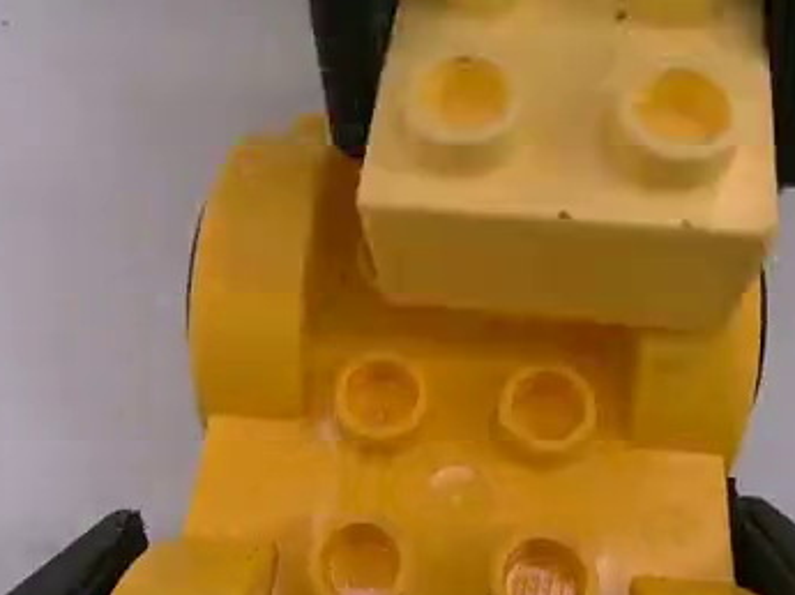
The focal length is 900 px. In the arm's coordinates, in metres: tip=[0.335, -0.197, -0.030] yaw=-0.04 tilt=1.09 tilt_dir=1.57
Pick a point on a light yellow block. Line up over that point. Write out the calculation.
Light yellow block: pixel (572, 155)
Spot straight below the gripper: (434, 554)
Offset right in the image ≈ 0.014 m
Offset up in the image ≈ 0.019 m
Image right, in the arm's axes = (cos(yaw), sin(yaw)) = (cos(-0.04), sin(-0.04)) = (0.999, -0.040)
Image up, in the arm's axes = (-sin(yaw), cos(yaw)) = (0.040, 0.999)
Move = offset right · image right + offset up · image up = 0.014 · (0.999, -0.040) + 0.019 · (0.040, 0.999) = (0.015, 0.018) m
New position = tip + move = (0.335, -0.197) + (0.015, 0.018) = (0.350, -0.179) m
Length of the move = √(0.015² + 0.018²) = 0.023 m
Lined up to begin with (within 0.02 m)? 0.023 ≥ 0.02, so no
